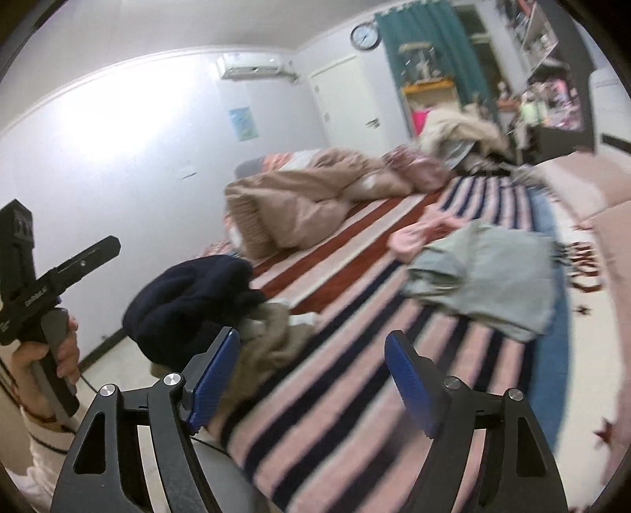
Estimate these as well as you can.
Distance from camera to pixel (124, 132) minus distance to the crumpled grey-blue garment at (485, 272): what is it? Roughly is fine. Reply in plain English.
Answer: Approximately 115 cm.
which one closer to camera, pixel (301, 75) or pixel (361, 287)? Reply in plain English.
Answer: Going with pixel (361, 287).
Find the distance between the beige garment at (268, 343) and the camera. Roughly is fine. Reply in plain English.
Answer: Roughly 35 cm from the viewpoint.
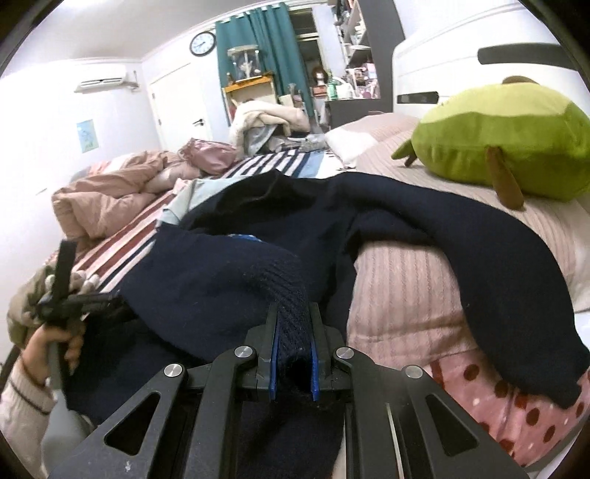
which one closer to camera, the navy garment at (461, 236) or the crumpled pink duvet at (111, 195)? Reply in plain English.
Answer: Going with the navy garment.
Find the distance between the pink pillow at (398, 295) and the camera. Roughly is fine. Reply in plain English.
Answer: Roughly 19 cm from the viewpoint.
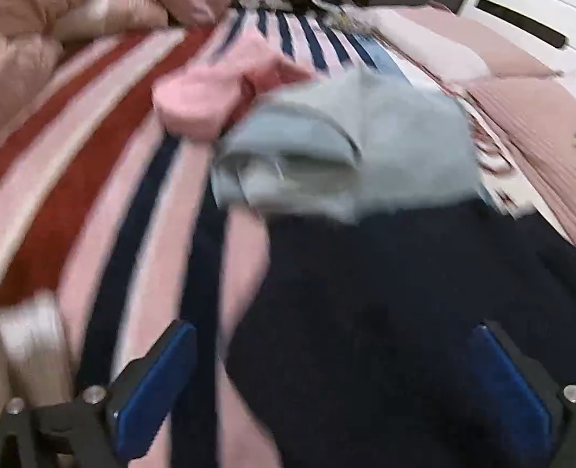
which one closer to camera, pixel (285, 233) or pixel (562, 368)? Reply in plain English.
Answer: Going with pixel (562, 368).
Find the distance between pixel (277, 152) and the camera. Roughly is fine. Reply in plain English.
Answer: Roughly 28 cm from the viewpoint.
